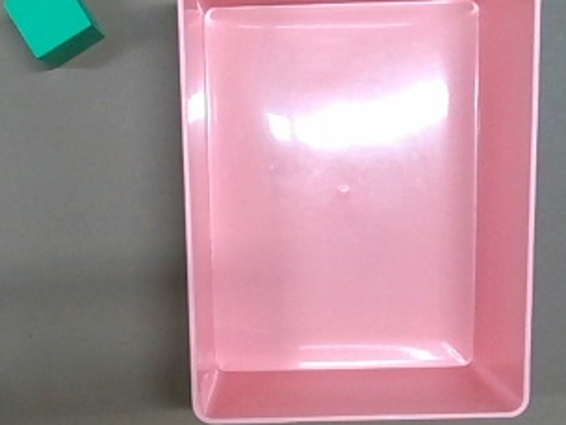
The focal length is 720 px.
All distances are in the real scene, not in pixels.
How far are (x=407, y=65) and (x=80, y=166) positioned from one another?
10.86 inches

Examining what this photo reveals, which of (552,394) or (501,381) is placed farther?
(552,394)

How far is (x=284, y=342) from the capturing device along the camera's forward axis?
23.71 inches

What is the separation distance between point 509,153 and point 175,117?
0.850 ft

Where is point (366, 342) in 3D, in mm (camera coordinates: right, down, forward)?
(70, 110, 604)

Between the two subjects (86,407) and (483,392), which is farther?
(86,407)

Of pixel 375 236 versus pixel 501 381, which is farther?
pixel 375 236

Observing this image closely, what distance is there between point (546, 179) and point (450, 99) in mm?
103

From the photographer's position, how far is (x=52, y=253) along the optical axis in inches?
23.27

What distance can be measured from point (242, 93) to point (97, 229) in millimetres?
163

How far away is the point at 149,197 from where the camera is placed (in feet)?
1.939

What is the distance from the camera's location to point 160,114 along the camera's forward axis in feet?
1.927

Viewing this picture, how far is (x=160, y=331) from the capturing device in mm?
598

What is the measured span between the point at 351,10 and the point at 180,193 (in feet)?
0.653

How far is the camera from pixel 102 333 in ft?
1.958

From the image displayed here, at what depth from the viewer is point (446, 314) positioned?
604 mm

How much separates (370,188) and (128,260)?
8.19 inches

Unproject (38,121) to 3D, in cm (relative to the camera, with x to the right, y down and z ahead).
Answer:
(-20.0, -7.4, 58.4)

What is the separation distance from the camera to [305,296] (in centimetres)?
60.0

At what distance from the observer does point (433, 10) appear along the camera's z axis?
1.927ft

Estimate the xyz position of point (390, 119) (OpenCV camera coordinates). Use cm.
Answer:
(8.6, -7.3, 59.2)
